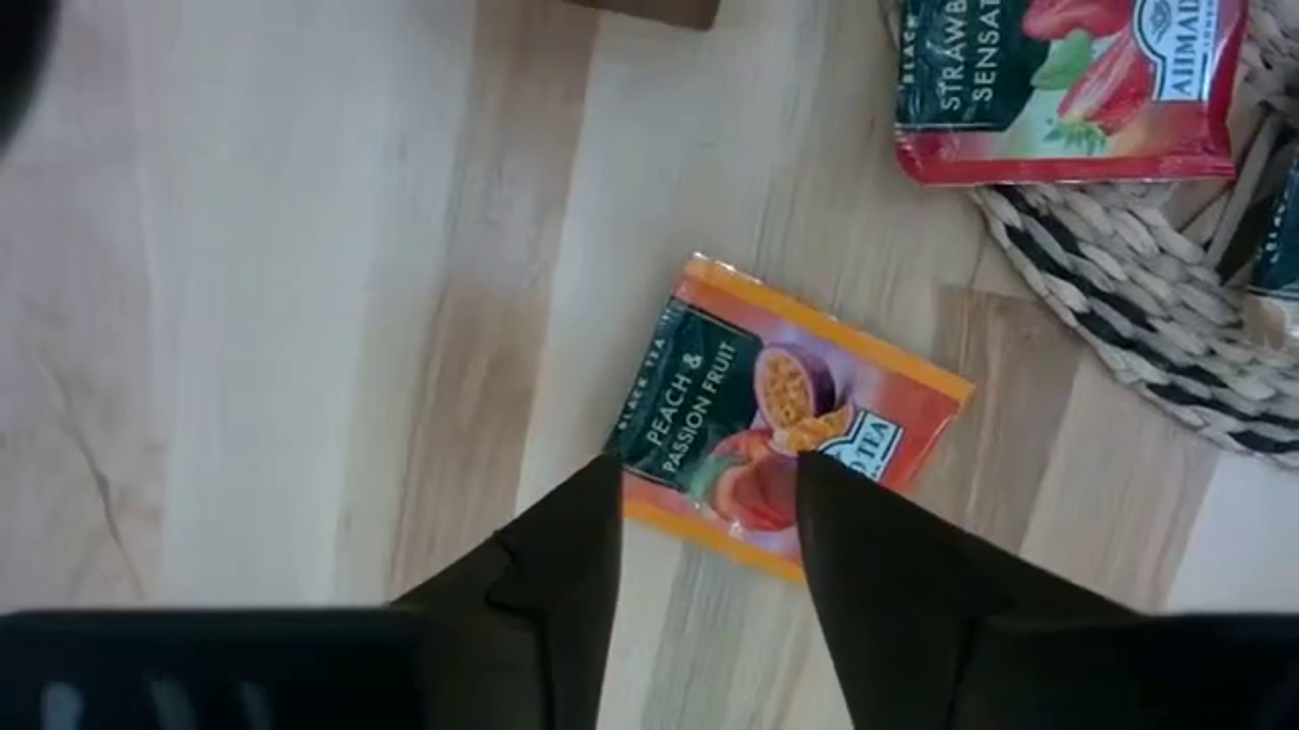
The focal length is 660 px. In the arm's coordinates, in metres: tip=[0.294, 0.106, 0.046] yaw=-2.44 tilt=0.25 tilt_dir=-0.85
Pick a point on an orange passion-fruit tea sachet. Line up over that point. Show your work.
Orange passion-fruit tea sachet: pixel (764, 384)
Spot straight below the gripper: (697, 430)
Error right in the picture ≈ 0.016 m
Error up in the picture ≈ 0.011 m
Picture right, in the arm's axes = (cos(yaw), sin(yaw)) = (cos(-2.44), sin(-2.44)) = (-0.764, -0.645)
Picture up, in the arm's axes = (-sin(yaw), cos(yaw)) = (0.645, -0.764)
Move = error right · picture right + error up · picture up = 0.016 · (-0.764, -0.645) + 0.011 · (0.645, -0.764) = (-0.005, -0.019) m
New position = tip + move = (0.294, 0.106) + (-0.005, -0.019) = (0.289, 0.087) m
Distance to move = √((-0.005)² + (-0.019)²) = 0.01965 m
Already lined up (within 0.02 m)? 0.01965 < 0.02, so yes
